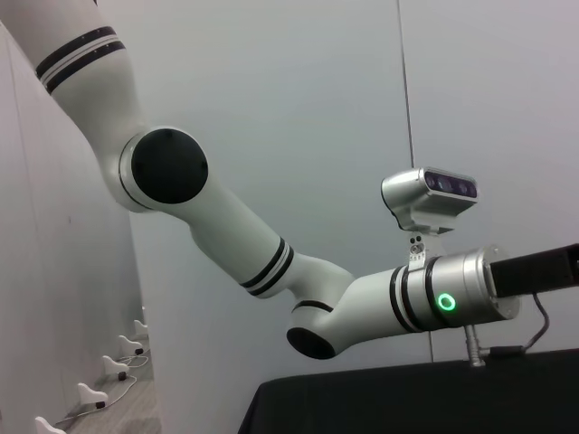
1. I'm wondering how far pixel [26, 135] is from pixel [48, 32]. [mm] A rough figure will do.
1941 mm
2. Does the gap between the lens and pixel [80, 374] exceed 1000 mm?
yes
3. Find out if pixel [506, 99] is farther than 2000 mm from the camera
no
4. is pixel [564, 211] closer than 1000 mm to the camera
yes
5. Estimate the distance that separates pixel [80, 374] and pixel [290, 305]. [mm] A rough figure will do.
1906 mm
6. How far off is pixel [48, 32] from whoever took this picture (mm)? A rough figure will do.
406 mm
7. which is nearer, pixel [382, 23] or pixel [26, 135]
pixel [382, 23]
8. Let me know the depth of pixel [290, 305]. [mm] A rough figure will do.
800 mm
